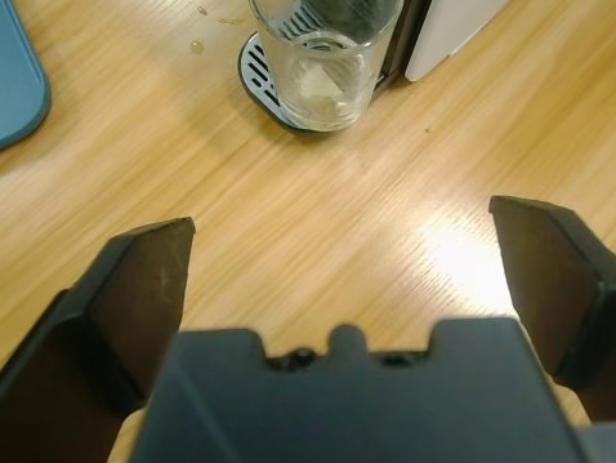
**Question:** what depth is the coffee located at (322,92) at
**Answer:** Its depth is about 0.21 m.

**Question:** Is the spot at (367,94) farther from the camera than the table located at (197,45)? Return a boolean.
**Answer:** false

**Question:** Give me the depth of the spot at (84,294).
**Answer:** Somewhere near 0.08 m.

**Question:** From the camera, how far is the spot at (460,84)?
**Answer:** The depth is 0.29 m.

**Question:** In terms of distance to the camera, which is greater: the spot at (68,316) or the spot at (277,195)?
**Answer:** The spot at (277,195), it's more distant.

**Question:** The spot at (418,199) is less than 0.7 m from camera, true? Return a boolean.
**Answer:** true

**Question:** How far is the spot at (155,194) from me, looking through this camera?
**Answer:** 0.27 m or so.

